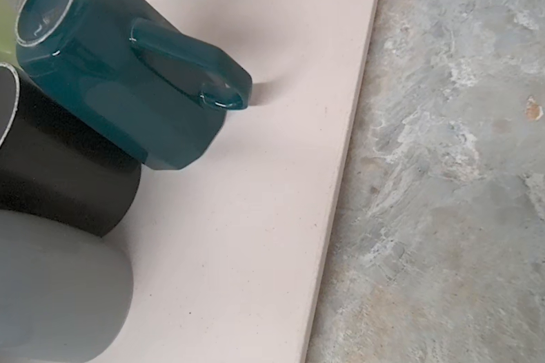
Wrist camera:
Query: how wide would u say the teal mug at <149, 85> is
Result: Approximately 3 inches.
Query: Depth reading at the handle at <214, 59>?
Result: It's 11 inches away.
